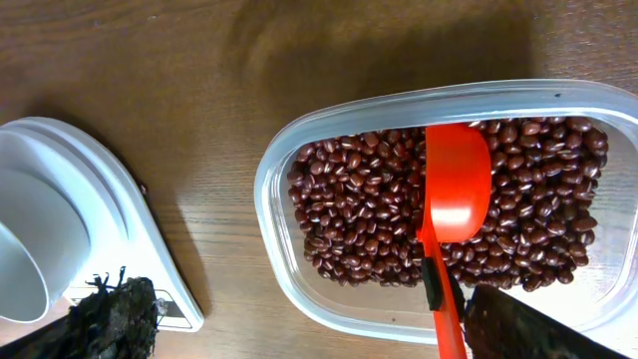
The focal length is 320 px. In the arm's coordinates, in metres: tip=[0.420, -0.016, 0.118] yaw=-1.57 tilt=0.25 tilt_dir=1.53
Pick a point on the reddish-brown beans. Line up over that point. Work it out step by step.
Reddish-brown beans: at (348, 208)
Spot straight below the gripper: (354, 189)
Offset right in the picture: about -0.003 m
Offset up in the picture: about -0.011 m
Picture right, in the arm's axes = (cos(yaw), sin(yaw)) = (cos(-1.57), sin(-1.57)) = (0.001, -1.000)
Picture up, in the arm's axes = (-sin(yaw), cos(yaw)) = (1.000, 0.001)
Move = offset right * picture right + offset up * picture up = -0.003 * (0.001, -1.000) + (-0.011) * (1.000, 0.001) = (-0.011, 0.003) m
New position = tip + move = (0.420, -0.016) + (-0.011, 0.003) = (0.409, -0.013) m
Distance to move = sqrt((-0.011)^2 + 0.003^2) = 0.011 m
Lined up before the move (within 0.02 m)? 0.011 < 0.02, so yes
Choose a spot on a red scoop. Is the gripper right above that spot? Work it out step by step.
Red scoop: at (454, 189)
Spot straight below the gripper: (354, 189)
Offset right in the picture: about 0.042 m
Offset up in the picture: about 0.013 m
Picture right, in the arm's axes = (cos(yaw), sin(yaw)) = (cos(-1.57), sin(-1.57)) = (0.001, -1.000)
Picture up, in the arm's axes = (-sin(yaw), cos(yaw)) = (1.000, 0.001)
Move = offset right * picture right + offset up * picture up = 0.042 * (0.001, -1.000) + 0.013 * (1.000, 0.001) = (0.013, -0.042) m
New position = tip + move = (0.420, -0.016) + (0.013, -0.042) = (0.433, -0.058) m
Distance to move = sqrt(0.013^2 + (-0.042)^2) = 0.044 m
Lined up (within 0.02 m)? 0.044 >= 0.02, so no
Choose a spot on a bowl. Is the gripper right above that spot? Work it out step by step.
Bowl: at (29, 229)
Spot straight below the gripper: (354, 189)
Offset right in the picture: about -0.204 m
Offset up in the picture: about -0.044 m
Picture right, in the arm's axes = (cos(yaw), sin(yaw)) = (cos(-1.57), sin(-1.57)) = (0.001, -1.000)
Picture up, in the arm's axes = (-sin(yaw), cos(yaw)) = (1.000, 0.001)
Move = offset right * picture right + offset up * picture up = -0.204 * (0.001, -1.000) + (-0.044) * (1.000, 0.001) = (-0.044, 0.204) m
New position = tip + move = (0.420, -0.016) + (-0.044, 0.204) = (0.376, 0.188) m
Distance to move = sqrt((-0.044)^2 + 0.204^2) = 0.209 m
Lined up (within 0.02 m)? 0.209 >= 0.02, so no
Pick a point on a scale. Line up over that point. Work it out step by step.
Scale: at (140, 239)
Spot straight below the gripper: (354, 189)
Offset right in the picture: about -0.176 m
Offset up in the picture: about -0.082 m
Picture right, in the arm's axes = (cos(yaw), sin(yaw)) = (cos(-1.57), sin(-1.57)) = (0.001, -1.000)
Picture up, in the arm's axes = (-sin(yaw), cos(yaw)) = (1.000, 0.001)
Move = offset right * picture right + offset up * picture up = -0.176 * (0.001, -1.000) + (-0.082) * (1.000, 0.001) = (-0.082, 0.176) m
New position = tip + move = (0.420, -0.016) + (-0.082, 0.176) = (0.338, 0.160) m
Distance to move = sqrt((-0.082)^2 + 0.176^2) = 0.194 m
Lined up before the move (within 0.02 m)? 0.194 >= 0.02, so no
